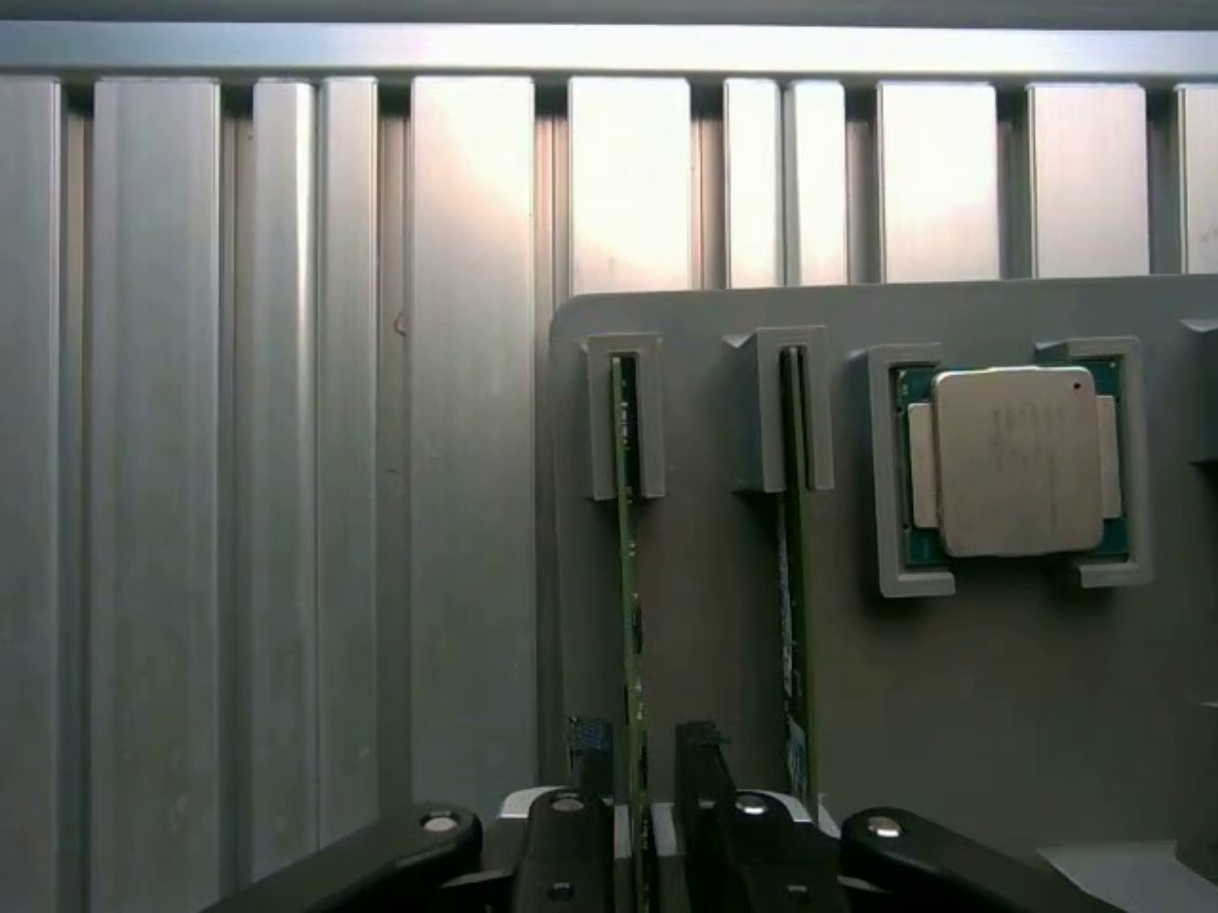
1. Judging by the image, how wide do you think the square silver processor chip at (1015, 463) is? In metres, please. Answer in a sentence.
My estimate is 0.039 m.
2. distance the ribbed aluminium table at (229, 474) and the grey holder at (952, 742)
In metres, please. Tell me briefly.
Straight line: 0.190 m.
